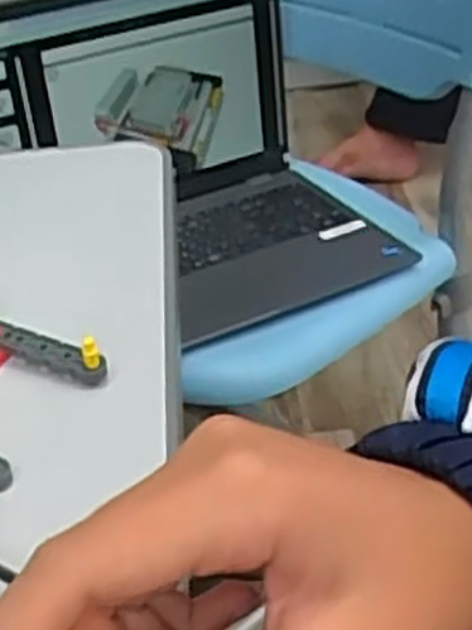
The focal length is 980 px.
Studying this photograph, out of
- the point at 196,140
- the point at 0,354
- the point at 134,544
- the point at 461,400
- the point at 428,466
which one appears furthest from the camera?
the point at 196,140

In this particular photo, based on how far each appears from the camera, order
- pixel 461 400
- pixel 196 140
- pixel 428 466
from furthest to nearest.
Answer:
pixel 196 140 → pixel 461 400 → pixel 428 466

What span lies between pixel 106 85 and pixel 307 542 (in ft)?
2.693

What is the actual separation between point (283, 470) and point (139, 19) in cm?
81.8

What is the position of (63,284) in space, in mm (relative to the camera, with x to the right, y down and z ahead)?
(-105, -18, 597)

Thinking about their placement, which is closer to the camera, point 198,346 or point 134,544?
point 134,544

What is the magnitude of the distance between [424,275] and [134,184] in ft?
1.421

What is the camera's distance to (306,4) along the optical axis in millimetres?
1024

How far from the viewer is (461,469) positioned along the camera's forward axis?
9.62 inches

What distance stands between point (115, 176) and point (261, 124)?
0.512 metres

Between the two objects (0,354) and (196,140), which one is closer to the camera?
(0,354)

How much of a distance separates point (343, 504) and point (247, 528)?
0.078 ft

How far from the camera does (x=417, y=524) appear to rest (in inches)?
8.66

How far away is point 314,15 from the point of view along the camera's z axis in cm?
102.5

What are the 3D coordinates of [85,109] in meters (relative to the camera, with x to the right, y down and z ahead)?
(-0.145, -0.196, 0.962)

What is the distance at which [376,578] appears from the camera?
20.5cm

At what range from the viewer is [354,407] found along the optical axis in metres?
1.287

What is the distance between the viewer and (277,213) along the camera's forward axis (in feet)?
3.323

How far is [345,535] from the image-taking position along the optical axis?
204mm

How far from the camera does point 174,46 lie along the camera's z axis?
0.990 metres

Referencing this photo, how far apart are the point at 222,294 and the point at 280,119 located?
29.5cm

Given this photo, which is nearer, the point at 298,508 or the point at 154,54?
the point at 298,508

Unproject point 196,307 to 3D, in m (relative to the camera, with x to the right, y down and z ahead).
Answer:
(-0.035, -0.006, 0.856)
